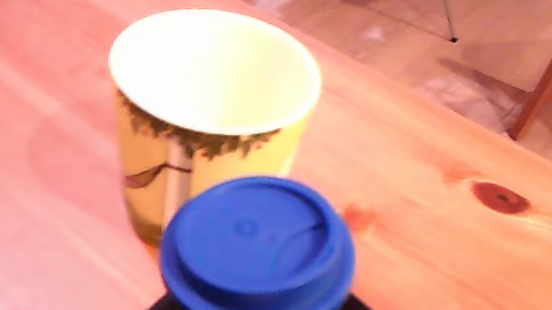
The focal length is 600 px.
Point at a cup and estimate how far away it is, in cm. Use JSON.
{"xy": [218, 88], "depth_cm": 28.1}
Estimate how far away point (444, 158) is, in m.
0.334
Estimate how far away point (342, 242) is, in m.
0.106
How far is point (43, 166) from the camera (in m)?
0.291
